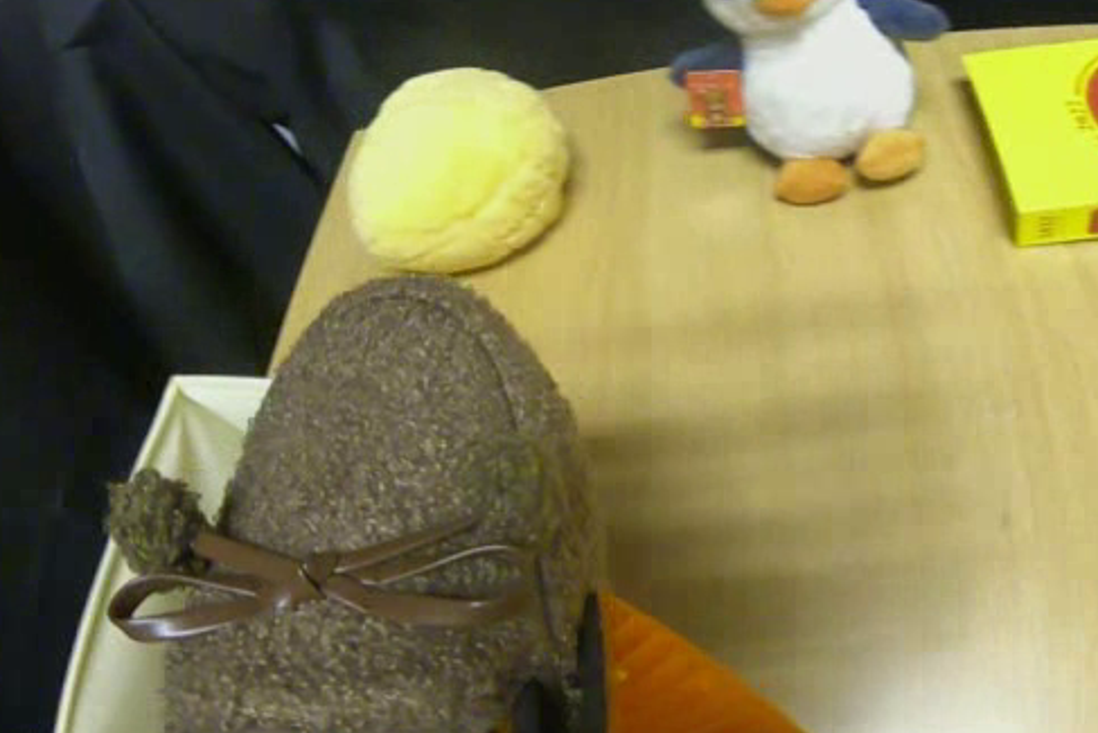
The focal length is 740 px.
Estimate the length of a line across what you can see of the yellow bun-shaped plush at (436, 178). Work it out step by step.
True span ≈ 16.5 cm
Edges: (347, 211), (567, 131)
Apparent span = √((567 − 347)² + (211 − 131)²) = 234 px
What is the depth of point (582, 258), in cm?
52.7
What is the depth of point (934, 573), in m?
0.32
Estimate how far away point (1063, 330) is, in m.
0.37
